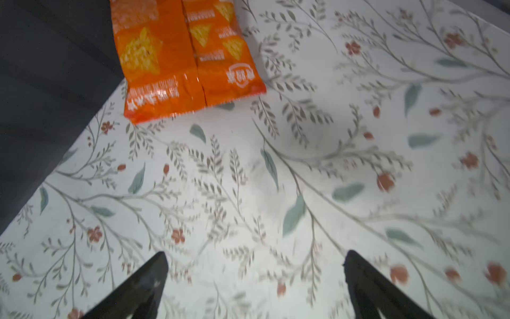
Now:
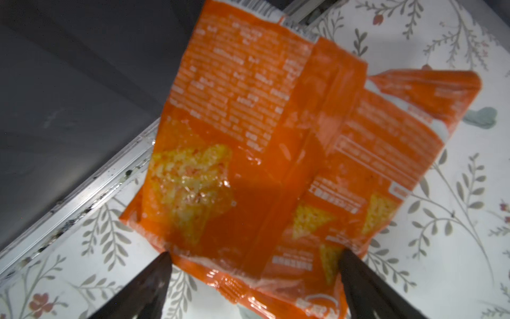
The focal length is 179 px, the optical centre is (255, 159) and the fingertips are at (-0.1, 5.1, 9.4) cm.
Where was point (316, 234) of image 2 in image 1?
[212, 37]
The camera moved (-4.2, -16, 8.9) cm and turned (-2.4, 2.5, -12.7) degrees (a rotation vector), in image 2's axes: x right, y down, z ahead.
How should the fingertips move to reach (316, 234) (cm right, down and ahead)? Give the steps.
In image 1: (212, 37)
Lens distortion: small, but non-square pixels can throw off triangulation
Estimated depth ≈ 8.0 cm
Right of the camera ≈ 2.7 cm
Down from the camera ≈ 3.1 cm
From the fingertips = (right, down, depth) - fingertips = (2.7, 3.1, 8.0) - (-0.1, 5.1, 9.4) = (2.8, -2.0, -1.4) cm
Between the fingers? no
